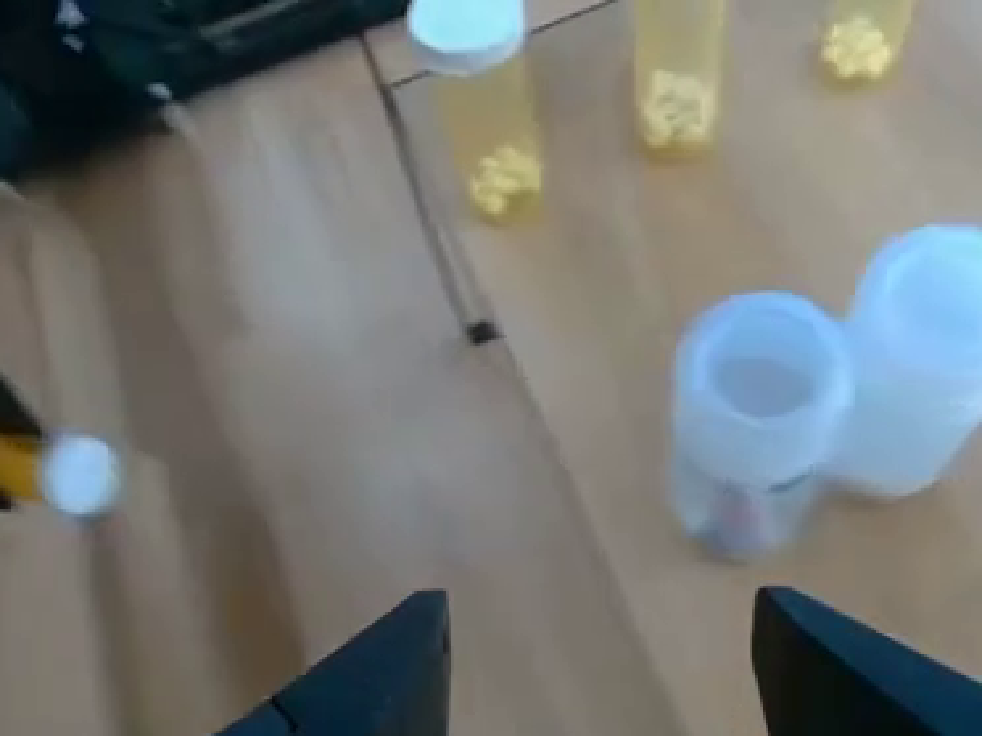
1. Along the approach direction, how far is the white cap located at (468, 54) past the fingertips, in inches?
around 4.7 inches
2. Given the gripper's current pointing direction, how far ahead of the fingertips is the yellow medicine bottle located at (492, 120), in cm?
around 13.8 centimetres
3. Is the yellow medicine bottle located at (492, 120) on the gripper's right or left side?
left
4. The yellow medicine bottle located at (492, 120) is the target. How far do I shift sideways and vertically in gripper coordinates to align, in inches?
left: 0.8 inches, up: 2.5 inches
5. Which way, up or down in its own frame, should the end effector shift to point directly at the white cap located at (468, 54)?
up
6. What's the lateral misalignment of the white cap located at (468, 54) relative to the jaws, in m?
left: 0.026 metres
